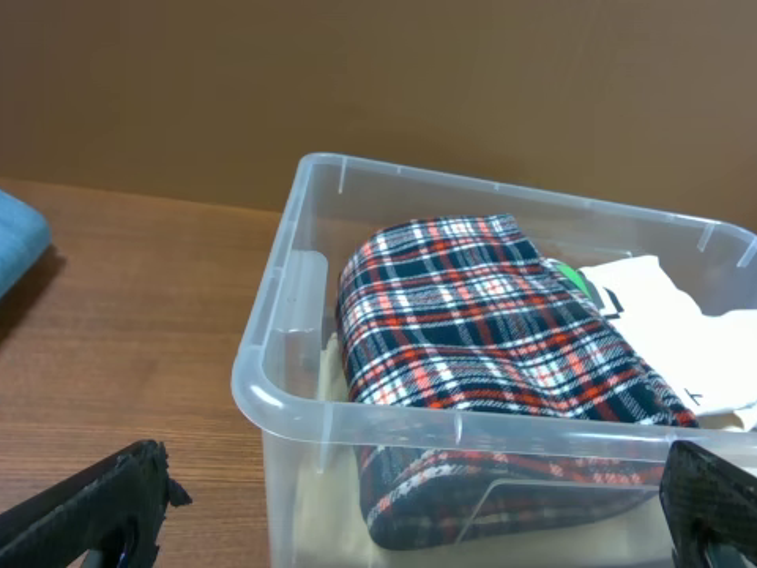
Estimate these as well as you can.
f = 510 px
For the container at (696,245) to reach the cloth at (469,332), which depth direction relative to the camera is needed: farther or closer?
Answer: closer
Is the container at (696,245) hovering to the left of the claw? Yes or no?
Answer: no
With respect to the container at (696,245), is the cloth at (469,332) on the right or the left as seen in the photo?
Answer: left
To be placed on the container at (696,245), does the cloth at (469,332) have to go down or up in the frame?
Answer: up
